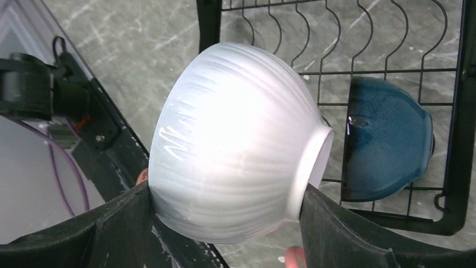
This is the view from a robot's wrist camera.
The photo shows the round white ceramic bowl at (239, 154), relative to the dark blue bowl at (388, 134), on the left.
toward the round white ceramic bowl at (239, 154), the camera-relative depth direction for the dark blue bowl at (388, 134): closer
